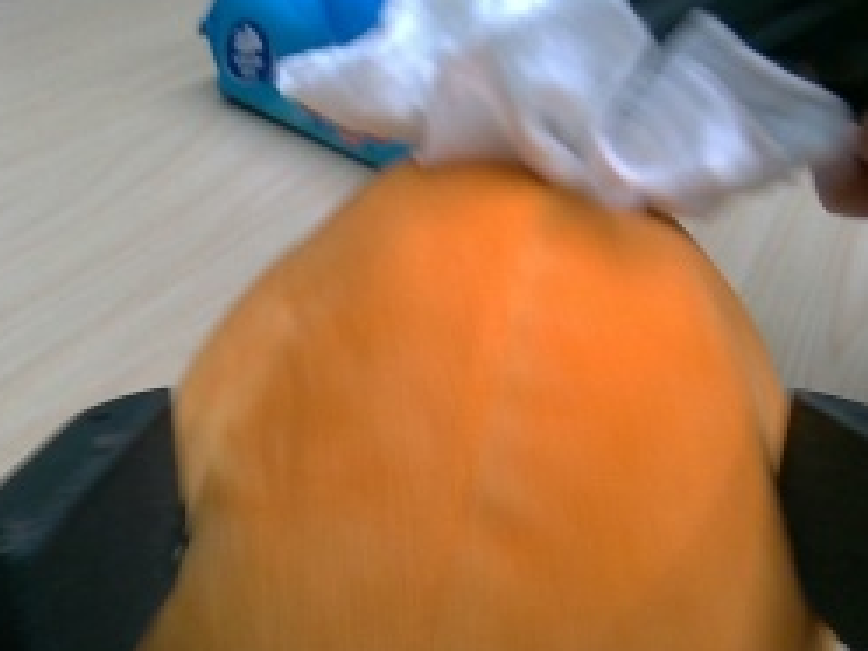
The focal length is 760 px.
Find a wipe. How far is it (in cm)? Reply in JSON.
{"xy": [509, 64], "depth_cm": 10.9}
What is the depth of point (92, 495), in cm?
7.0
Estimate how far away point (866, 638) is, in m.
0.082
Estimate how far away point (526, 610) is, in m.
0.089
